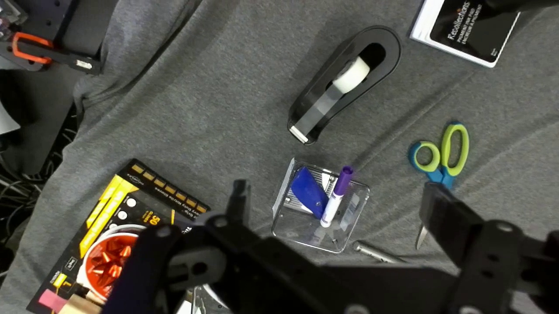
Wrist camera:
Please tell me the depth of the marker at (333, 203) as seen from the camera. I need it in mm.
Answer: roughly 412 mm
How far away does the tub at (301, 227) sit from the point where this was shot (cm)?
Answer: roughly 48.7 cm
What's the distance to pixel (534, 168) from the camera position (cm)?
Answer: roughly 49.3 cm
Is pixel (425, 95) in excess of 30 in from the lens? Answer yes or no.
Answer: no
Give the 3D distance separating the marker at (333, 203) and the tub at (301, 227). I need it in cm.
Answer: roughly 9.6 cm
